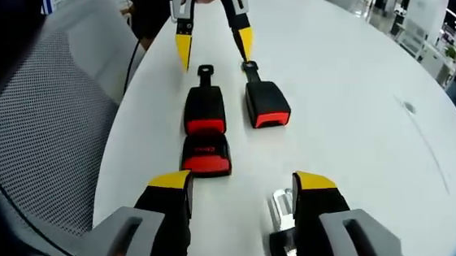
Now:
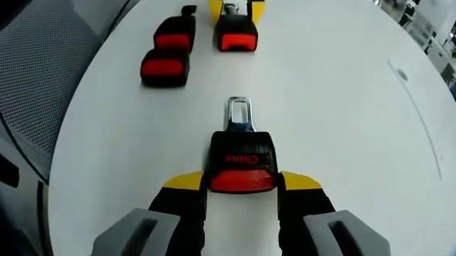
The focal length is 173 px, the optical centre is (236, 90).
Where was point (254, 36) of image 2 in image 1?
[287, 112]
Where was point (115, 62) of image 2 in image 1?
[139, 142]
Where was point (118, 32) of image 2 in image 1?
[130, 98]
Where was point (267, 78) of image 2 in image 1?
[303, 151]
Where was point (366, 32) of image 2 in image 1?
[373, 66]
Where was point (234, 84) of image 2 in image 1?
[275, 163]
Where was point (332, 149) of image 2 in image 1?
[361, 203]
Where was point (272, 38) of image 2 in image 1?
[298, 101]
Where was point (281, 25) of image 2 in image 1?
[302, 82]
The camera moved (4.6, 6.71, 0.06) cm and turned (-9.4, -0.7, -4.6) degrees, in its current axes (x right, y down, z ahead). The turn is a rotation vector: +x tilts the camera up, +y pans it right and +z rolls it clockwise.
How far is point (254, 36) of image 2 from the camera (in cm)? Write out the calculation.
Match in image 1: (287, 112)
Lens distortion: small
Corrected for the turn = (287, 112) rotated by (9.4, 0.7, 4.6) degrees = (288, 88)
Disparity in y = 88 − 36 = 52 px
Pixels from centre = 88 − 90 = -2 px
Depth = (focal length × move down − pixels from centre × move ahead) / disparity = (173 × 6.71 − (-2) × 0.06) / 52 = (1160.83 − (-0.12)) / 52 = 1160.95 / 52 = 22.3 cm
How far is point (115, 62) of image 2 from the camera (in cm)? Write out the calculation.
Match in image 1: (139, 142)
Lens distortion: too large to triangulate
Estimated depth ≈ 20.7 cm
